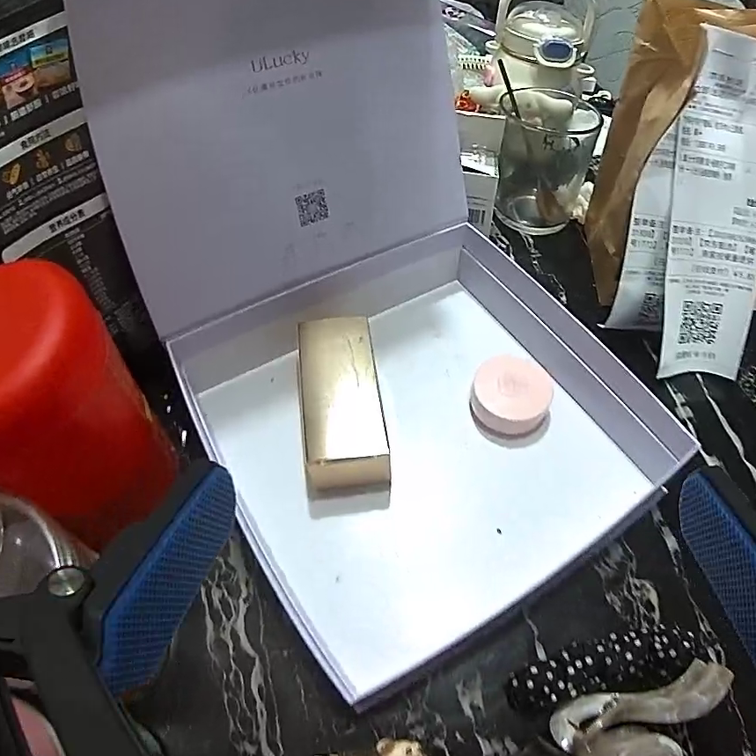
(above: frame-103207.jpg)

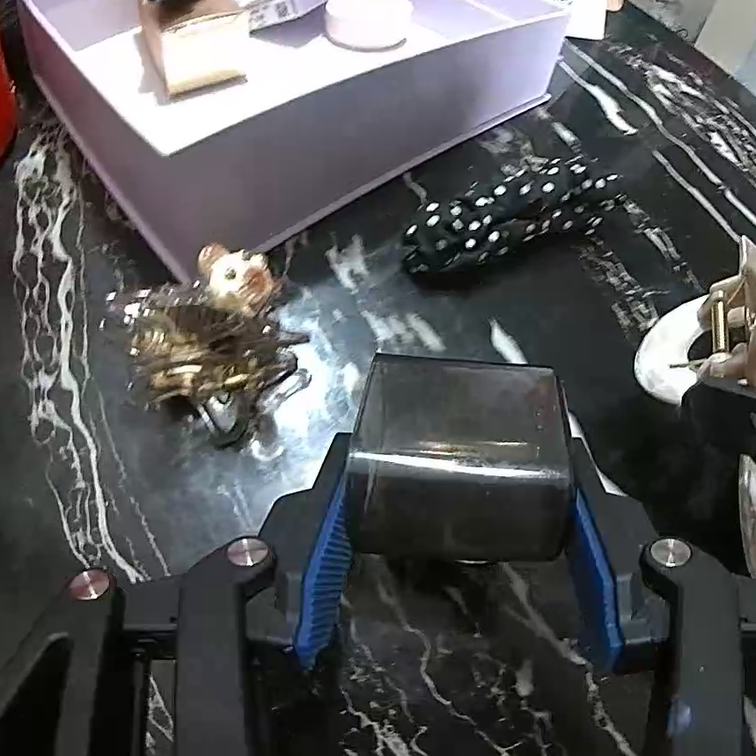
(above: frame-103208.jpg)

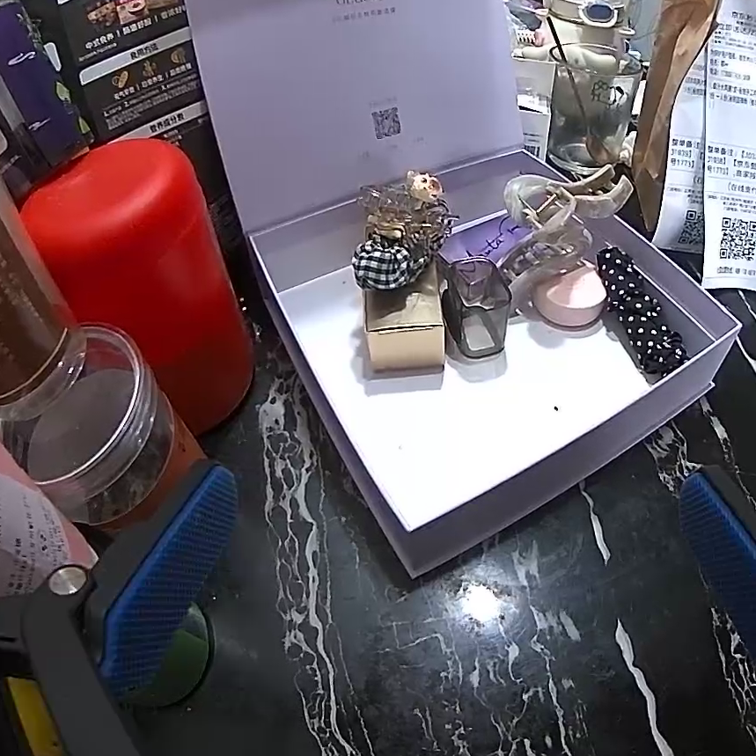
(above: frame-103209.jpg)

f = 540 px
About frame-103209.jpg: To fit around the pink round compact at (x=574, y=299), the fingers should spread 4.6cm.
